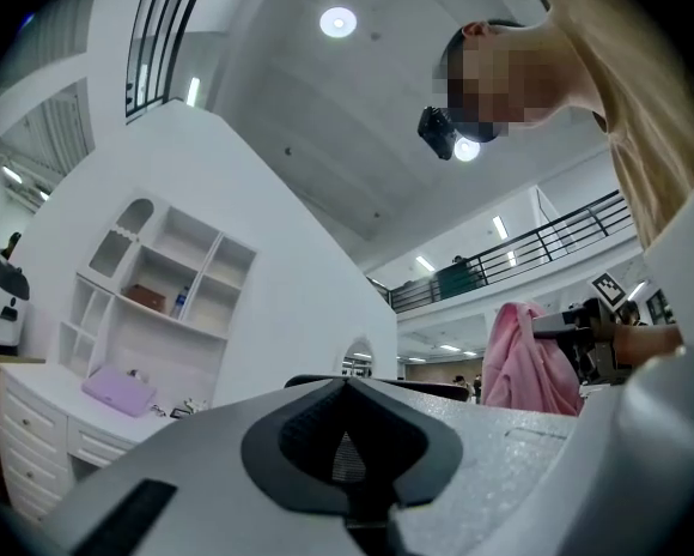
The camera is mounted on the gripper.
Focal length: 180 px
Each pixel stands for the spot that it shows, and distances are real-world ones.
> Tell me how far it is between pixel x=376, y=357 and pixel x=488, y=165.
5.25 m
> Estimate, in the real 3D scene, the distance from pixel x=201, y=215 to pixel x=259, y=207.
0.58 m
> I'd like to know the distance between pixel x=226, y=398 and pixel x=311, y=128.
5.34 m
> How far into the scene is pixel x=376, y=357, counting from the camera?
2.03 m
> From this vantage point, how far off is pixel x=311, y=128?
3.76 m
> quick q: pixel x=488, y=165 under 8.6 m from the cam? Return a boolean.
true
